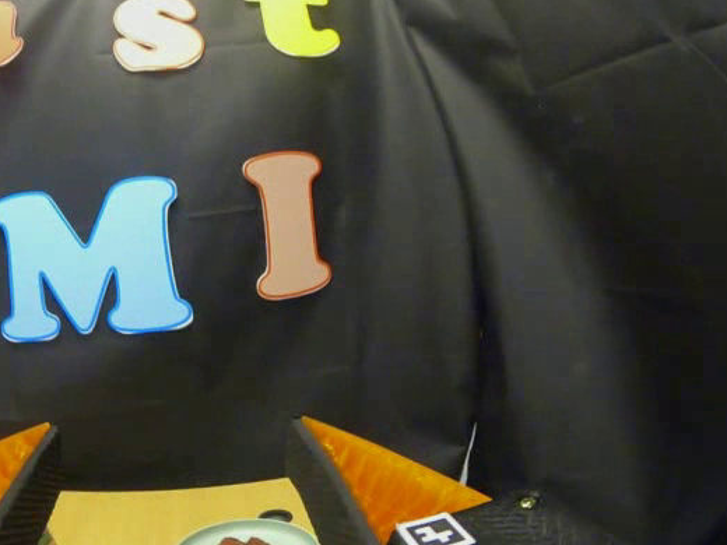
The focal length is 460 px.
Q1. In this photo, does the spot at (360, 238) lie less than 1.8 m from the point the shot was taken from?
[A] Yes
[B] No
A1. [A] Yes

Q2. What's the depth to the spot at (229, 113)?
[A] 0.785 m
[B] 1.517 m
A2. [A] 0.785 m

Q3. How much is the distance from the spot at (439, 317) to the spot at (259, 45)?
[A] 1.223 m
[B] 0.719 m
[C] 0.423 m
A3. [B] 0.719 m

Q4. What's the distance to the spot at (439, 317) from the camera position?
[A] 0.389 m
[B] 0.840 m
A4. [B] 0.840 m

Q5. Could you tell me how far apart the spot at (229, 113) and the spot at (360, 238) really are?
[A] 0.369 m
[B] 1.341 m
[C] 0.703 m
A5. [A] 0.369 m

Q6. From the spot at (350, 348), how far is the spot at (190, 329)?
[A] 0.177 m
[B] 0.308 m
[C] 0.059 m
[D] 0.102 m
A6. [B] 0.308 m

